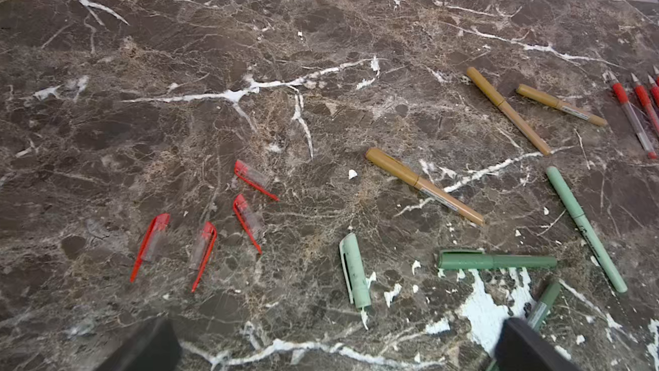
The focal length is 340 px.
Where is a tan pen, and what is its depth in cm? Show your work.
Location: (378, 157)
Edges: (367, 150), (484, 223)
Apparent size = √((484 − 367)² + (223 − 150)²) = 138 px
Physical size ≈ 14.1 cm
Depth = focal length × physical size ÷ apparent size = 340 × 14.1 ÷ 138 = 34.7 cm
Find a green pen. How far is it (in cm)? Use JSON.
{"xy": [575, 211], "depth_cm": 38.3}
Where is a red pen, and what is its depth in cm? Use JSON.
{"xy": [639, 87], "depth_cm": 51.7}
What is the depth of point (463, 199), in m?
0.365
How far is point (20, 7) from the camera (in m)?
0.333
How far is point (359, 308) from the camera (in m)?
0.293
